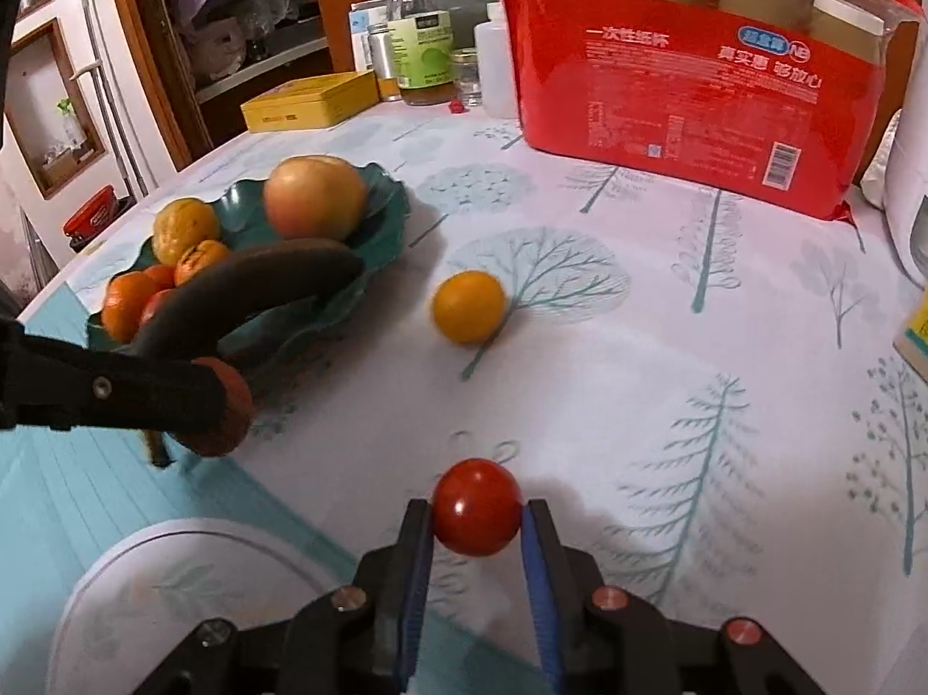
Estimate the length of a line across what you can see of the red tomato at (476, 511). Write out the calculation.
True size: about 2.8 cm
Edge pixels: (476, 458), (476, 556)
Size in the image = 556 - 458 = 98 px
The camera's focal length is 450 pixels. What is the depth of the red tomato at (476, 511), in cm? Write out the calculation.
Depth = focal length * true size / size in the image = 450 * 2.8 / 98 = 12.9 cm
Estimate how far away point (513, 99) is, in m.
0.387
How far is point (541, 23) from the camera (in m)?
0.233
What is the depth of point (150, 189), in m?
1.126
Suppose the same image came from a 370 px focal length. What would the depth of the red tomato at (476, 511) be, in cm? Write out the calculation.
Depth = focal length * true size / size in the image = 370 * 2.8 / 98 = 10.6 cm
